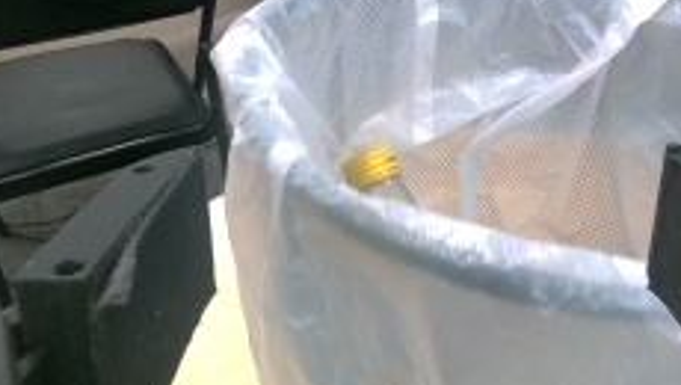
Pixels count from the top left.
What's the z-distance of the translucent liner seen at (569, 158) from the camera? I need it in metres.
0.349m.
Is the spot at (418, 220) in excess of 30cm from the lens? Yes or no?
No.
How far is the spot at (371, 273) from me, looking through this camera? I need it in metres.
0.169m.
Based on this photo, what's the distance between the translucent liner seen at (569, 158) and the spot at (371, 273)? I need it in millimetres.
220mm.
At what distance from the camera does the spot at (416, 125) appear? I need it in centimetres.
34.0cm.
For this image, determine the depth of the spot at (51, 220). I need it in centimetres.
152.2cm.
